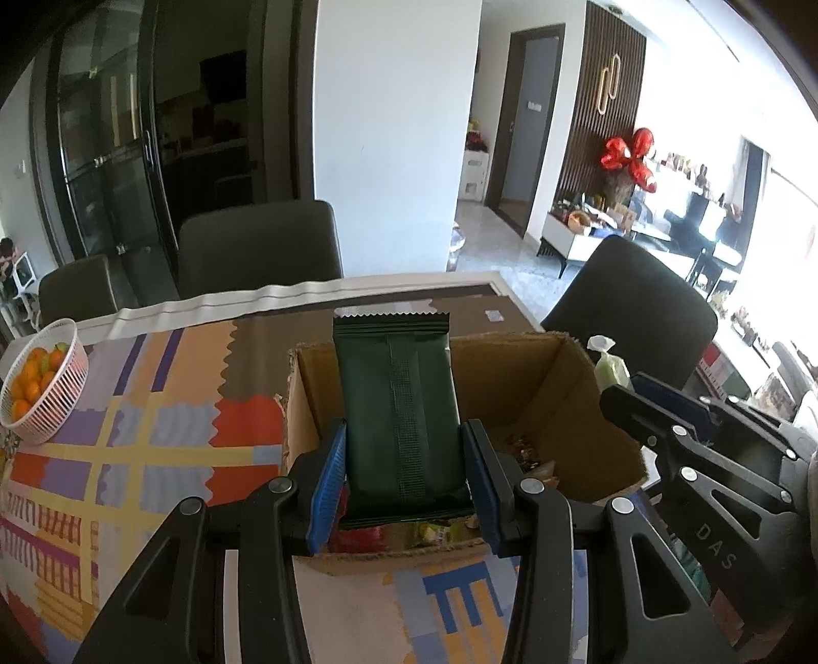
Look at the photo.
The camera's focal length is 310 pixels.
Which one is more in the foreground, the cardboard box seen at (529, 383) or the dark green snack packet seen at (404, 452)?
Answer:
The dark green snack packet.
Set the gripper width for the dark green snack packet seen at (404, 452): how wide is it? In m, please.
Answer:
0.042 m.
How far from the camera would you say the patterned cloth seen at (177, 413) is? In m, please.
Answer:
0.322 m.
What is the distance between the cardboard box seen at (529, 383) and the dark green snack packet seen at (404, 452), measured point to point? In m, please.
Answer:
0.215 m.
